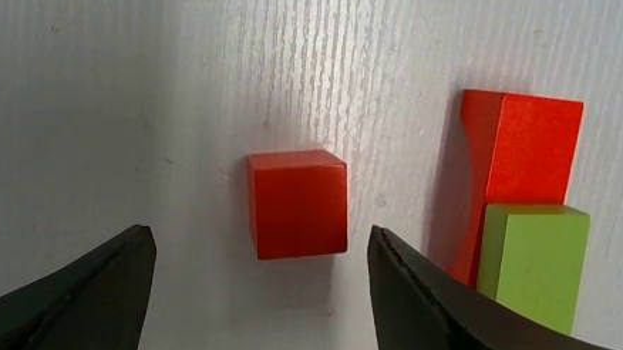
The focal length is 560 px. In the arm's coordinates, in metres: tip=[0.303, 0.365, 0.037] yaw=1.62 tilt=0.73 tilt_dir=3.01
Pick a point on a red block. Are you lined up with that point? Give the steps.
Red block: pixel (297, 188)
Where the gripper would land if lowered straight down: (259, 241)
Gap right in the image ≈ 0.010 m
Gap up in the image ≈ 0.015 m
Image right, in the arm's axes = (cos(yaw), sin(yaw)) = (cos(1.62), sin(1.62)) = (-0.049, 0.999)
Image up, in the arm's axes = (-sin(yaw), cos(yaw)) = (-0.999, -0.049)
Move = gap right · image right + gap up · image up = 0.010 · (-0.049, 0.999) + 0.015 · (-0.999, -0.049) = (-0.015, 0.009) m
Goal = tip + move = (0.303, 0.365) + (-0.015, 0.009) = (0.288, 0.374) m
Distance to move = √((-0.015)² + 0.009²) = 0.017 m
Lined up (within 0.02 m)? 0.017 < 0.02, so yes
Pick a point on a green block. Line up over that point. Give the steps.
Green block: pixel (534, 242)
Where the gripper would land if lowered straight down: (259, 241)
Gap right in the image ≈ 0.071 m
Gap up in the image ≈ 0.001 m
Image right, in the arm's axes = (cos(yaw), sin(yaw)) = (cos(1.62), sin(1.62)) = (-0.049, 0.999)
Image up, in the arm's axes = (-sin(yaw), cos(yaw)) = (-0.999, -0.049)
Move = gap right · image right + gap up · image up = 0.071 · (-0.049, 0.999) + 0.001 · (-0.999, -0.049) = (-0.004, 0.071) m
Goal = tip + move = (0.303, 0.365) + (-0.004, 0.071) = (0.299, 0.436) m
Distance to move = √((-0.004)² + 0.071²) = 0.071 m
Already lined up (within 0.02 m)? 0.071 ≥ 0.02, so no
